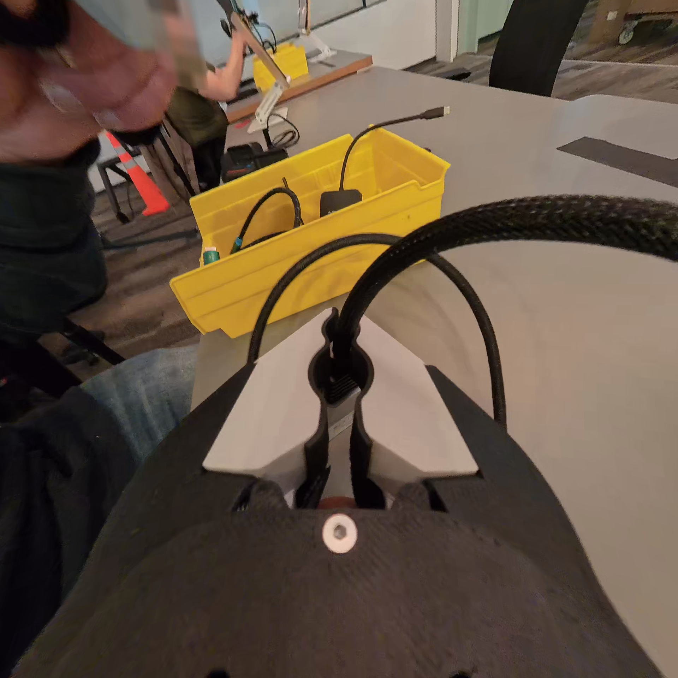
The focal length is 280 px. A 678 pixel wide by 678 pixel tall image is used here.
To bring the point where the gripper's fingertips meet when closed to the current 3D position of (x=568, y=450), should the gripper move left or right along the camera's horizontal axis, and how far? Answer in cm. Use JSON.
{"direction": "right", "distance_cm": 14.9}

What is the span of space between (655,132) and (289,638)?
2.135 ft

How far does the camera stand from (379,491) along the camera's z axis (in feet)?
0.654

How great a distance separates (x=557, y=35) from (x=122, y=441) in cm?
125.0

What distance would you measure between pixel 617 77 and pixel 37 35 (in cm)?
358.3

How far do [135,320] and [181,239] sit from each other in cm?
94.2

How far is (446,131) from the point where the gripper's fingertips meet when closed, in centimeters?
65.7

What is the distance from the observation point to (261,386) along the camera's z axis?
3.37 inches

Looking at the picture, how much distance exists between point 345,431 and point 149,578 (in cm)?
19.8

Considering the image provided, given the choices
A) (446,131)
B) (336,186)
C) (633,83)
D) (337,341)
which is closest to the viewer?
(337,341)

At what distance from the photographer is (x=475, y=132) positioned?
55.5 cm

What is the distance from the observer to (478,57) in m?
3.572

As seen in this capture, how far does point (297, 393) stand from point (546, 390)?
0.701 ft

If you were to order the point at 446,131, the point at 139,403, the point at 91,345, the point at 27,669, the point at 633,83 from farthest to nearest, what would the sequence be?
the point at 633,83 > the point at 91,345 > the point at 446,131 > the point at 139,403 > the point at 27,669

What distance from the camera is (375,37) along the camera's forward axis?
3742 millimetres

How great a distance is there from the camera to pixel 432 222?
0.070 meters

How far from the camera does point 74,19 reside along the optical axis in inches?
3.69

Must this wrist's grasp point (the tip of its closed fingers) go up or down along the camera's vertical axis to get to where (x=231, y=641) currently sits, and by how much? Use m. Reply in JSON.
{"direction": "down", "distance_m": 0.056}

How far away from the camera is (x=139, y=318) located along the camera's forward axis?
180.2 centimetres

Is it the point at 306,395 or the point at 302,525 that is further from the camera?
the point at 306,395

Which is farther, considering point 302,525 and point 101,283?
point 101,283

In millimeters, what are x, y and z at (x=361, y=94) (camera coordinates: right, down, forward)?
(83, -893, 1040)

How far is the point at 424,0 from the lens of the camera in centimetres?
362.2

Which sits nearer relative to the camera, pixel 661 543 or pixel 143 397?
pixel 661 543

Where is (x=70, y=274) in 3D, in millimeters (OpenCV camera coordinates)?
(-242, -58, 256)

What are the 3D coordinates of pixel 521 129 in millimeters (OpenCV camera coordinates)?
(327, -375, 510)

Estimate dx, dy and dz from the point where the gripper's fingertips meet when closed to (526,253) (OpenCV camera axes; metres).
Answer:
(0.204, -0.079, 0.158)
